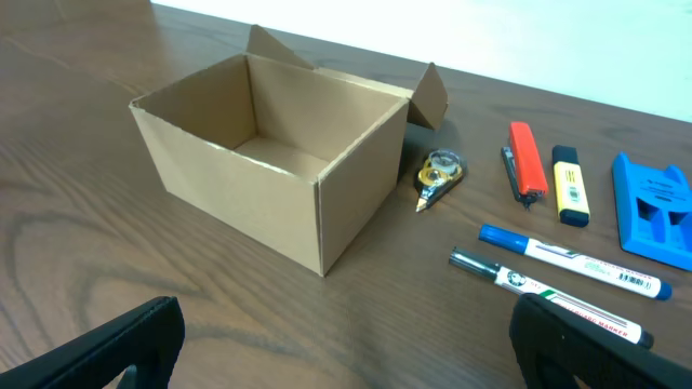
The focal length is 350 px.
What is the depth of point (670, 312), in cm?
26.0
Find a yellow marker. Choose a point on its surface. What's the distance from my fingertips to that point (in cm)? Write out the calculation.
Where the fingertips would meet: at (342, 321), depth ≈ 9.5 cm
Yellow marker: at (570, 192), depth ≈ 33.7 cm
Ahead = object depth − fingertip depth = 33.7 − 9.5 = 24.2 cm
Right of the fingertips ≈ 22.1 cm
Down from the fingertips ≈ -3.5 cm
Straight-line distance = √(ahead² + right² + down²) = √(24.2² + 22.1² + (-3.5)²) = 33.0 cm
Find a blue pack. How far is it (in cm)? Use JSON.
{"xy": [652, 190], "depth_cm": 32.1}
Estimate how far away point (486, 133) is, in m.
0.446
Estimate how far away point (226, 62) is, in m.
0.355
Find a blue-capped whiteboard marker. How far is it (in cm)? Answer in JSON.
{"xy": [642, 284], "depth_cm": 26.3}
